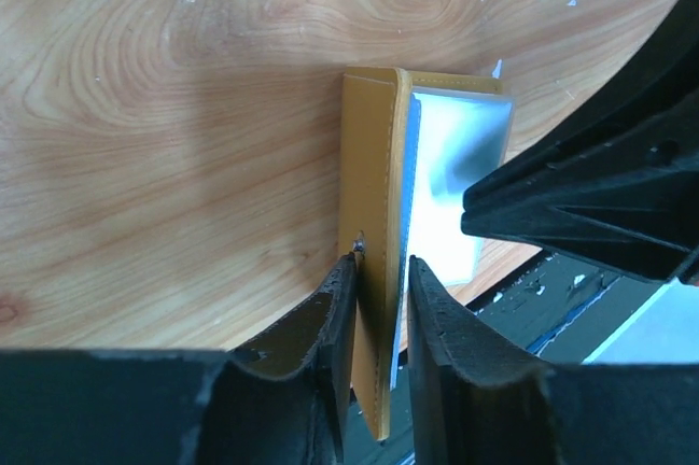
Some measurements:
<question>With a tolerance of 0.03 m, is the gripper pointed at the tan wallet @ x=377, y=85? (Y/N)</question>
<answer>N</answer>
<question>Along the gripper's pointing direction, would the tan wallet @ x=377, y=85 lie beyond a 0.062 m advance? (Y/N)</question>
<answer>N</answer>
